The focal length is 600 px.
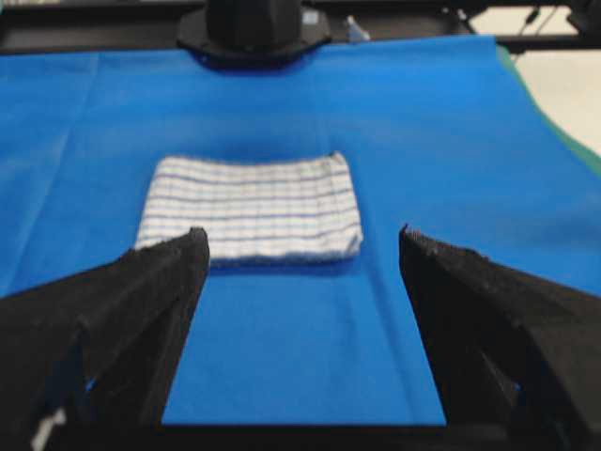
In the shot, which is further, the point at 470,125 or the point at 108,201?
the point at 470,125

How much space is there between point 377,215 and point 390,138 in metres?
0.13

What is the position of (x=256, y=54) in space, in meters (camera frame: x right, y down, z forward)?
(-0.042, -0.209, 0.744)

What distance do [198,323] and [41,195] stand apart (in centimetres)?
22.0

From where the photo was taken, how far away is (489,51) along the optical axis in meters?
0.77

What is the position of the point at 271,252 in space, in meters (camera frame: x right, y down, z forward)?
(-0.015, 0.024, 0.476)

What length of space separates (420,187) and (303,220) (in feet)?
0.40

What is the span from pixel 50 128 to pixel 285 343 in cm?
38.5

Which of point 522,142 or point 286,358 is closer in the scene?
point 286,358

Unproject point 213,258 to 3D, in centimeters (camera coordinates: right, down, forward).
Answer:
(-6.1, 2.9, 47.4)

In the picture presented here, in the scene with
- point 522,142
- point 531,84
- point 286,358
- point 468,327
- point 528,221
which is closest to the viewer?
point 468,327

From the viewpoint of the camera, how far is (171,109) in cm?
67.0

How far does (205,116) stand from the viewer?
0.66 metres

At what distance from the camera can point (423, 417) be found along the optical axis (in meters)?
0.37

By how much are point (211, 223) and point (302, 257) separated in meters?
0.09

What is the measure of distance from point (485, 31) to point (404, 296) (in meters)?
0.58

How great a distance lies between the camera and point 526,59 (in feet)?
2.58

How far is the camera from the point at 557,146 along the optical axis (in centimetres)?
60.8

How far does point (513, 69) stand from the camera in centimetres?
73.6

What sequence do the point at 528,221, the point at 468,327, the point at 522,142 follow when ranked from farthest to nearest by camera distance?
1. the point at 522,142
2. the point at 528,221
3. the point at 468,327

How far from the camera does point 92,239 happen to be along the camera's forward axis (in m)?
0.50

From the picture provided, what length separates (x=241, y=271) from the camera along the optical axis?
0.47 m

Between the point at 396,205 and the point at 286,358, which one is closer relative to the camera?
the point at 286,358
